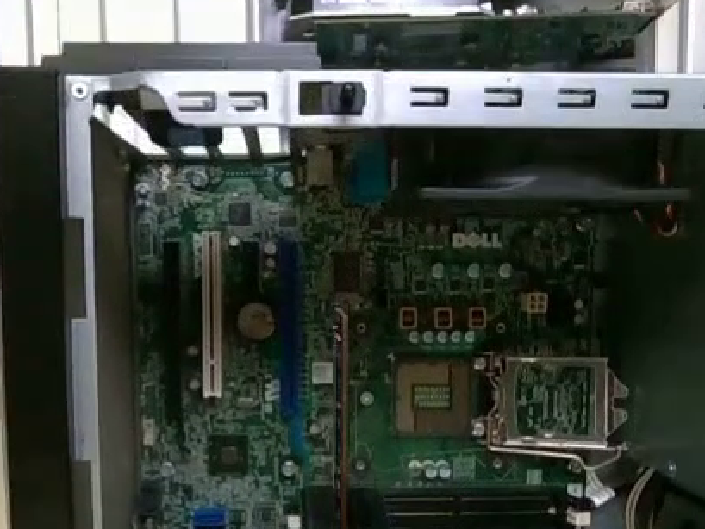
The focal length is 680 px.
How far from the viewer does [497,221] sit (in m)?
0.375

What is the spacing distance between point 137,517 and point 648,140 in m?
0.294

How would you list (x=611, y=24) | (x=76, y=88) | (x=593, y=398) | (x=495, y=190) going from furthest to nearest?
(x=593, y=398) → (x=611, y=24) → (x=495, y=190) → (x=76, y=88)

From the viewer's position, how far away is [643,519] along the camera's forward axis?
38.2 cm

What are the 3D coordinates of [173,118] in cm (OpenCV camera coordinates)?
(-5.5, -4.5, 21.0)

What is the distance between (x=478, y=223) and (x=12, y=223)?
0.243 metres

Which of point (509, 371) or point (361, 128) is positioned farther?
point (509, 371)

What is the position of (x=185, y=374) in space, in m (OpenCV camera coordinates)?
(-0.089, 0.059, 0.353)

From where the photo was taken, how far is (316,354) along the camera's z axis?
36.5cm

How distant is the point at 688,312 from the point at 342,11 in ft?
0.649

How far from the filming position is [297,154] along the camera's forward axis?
353mm

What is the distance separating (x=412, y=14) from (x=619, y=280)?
17.8 cm

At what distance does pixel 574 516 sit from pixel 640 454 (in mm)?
50

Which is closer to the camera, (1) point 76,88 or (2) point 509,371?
(1) point 76,88

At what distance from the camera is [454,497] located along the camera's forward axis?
36.7cm

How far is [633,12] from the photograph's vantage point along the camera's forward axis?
0.306m

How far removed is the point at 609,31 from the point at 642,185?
119 mm

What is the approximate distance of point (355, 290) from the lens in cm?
36.6

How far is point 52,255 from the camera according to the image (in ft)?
0.659

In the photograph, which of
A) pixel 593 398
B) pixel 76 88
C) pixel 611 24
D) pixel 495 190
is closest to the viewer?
pixel 76 88

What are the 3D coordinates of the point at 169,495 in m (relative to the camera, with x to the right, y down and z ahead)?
(-0.100, 0.127, 0.357)

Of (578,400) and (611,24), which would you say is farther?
(578,400)

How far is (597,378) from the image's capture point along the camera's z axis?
0.357 metres
